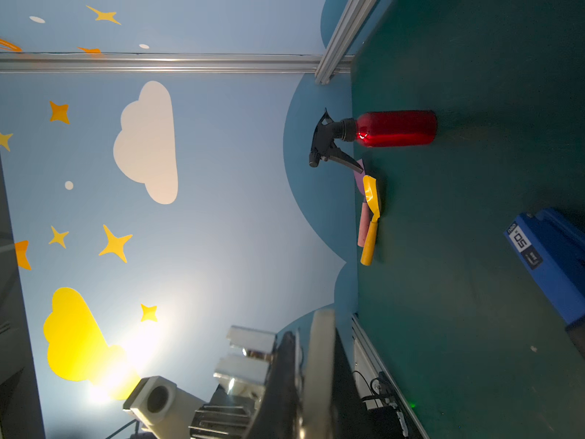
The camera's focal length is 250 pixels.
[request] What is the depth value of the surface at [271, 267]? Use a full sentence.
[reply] The surface at [271, 267] appears at a camera distance of 0.770 m.
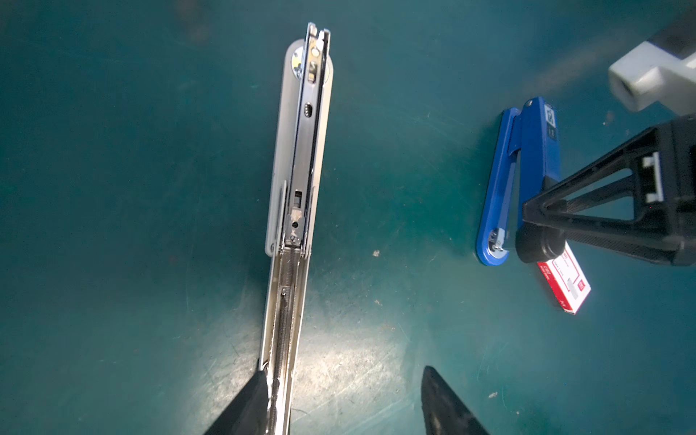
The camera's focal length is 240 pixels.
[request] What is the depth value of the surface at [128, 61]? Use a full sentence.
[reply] The surface at [128, 61] appears at a camera distance of 0.151 m.
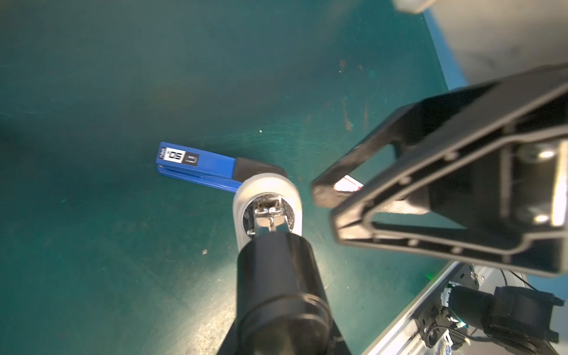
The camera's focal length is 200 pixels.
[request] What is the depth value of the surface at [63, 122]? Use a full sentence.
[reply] The surface at [63, 122] appears at a camera distance of 0.207 m.
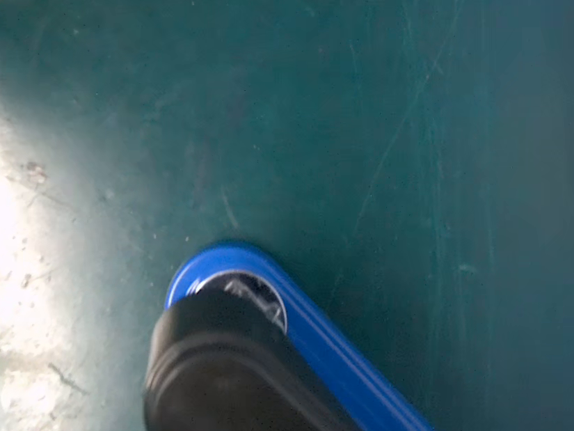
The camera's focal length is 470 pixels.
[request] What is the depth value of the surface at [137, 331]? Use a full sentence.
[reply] The surface at [137, 331] appears at a camera distance of 0.139 m.
